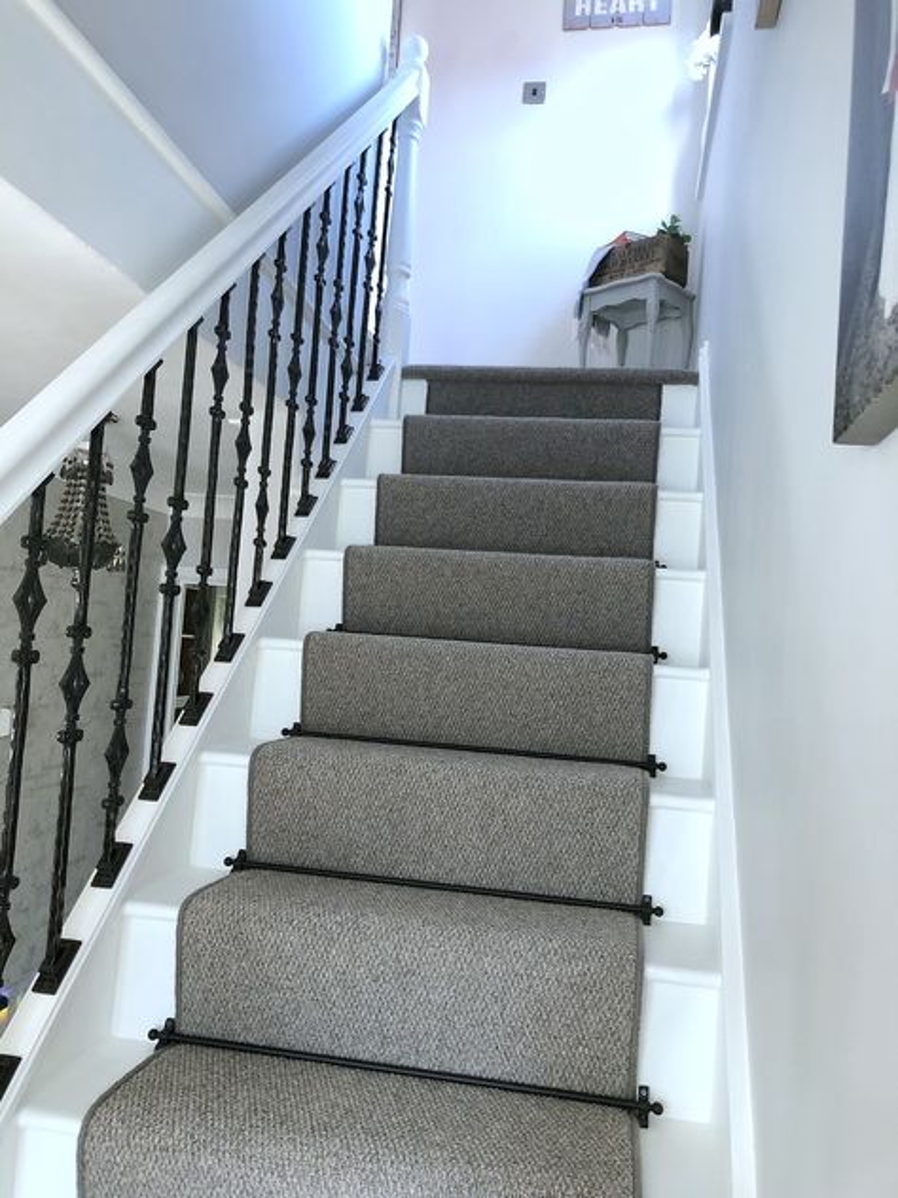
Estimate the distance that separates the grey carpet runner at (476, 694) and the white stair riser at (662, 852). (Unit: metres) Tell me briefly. About 0.47 m.
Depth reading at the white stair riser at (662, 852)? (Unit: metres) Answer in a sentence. I'd say 2.34 m.
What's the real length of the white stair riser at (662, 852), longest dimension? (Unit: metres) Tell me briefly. Maybe 0.85 m.
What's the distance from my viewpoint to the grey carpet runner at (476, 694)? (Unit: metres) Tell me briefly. About 2.62 m.
